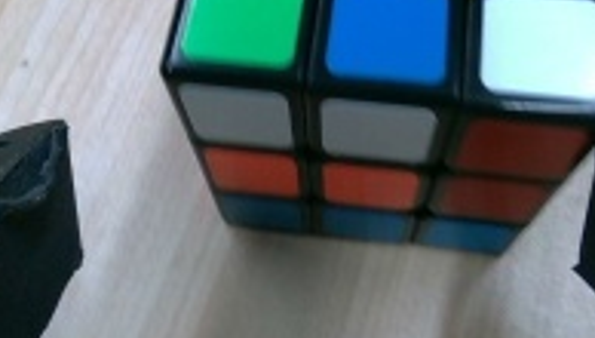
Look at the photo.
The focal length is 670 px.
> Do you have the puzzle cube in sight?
yes
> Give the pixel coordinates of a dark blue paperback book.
I'd need a view that shows the dark blue paperback book, and this one doesn't.
